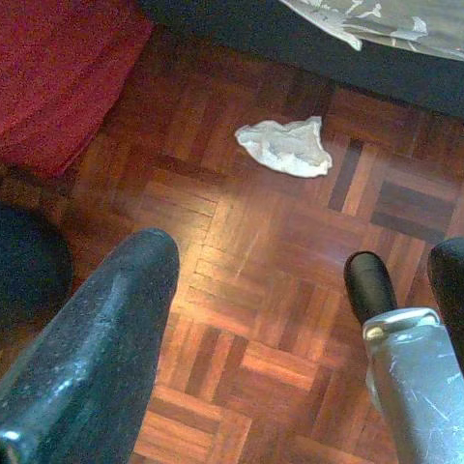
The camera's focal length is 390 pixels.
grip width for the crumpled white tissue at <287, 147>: 86 millimeters
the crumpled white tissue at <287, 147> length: 131 millimeters
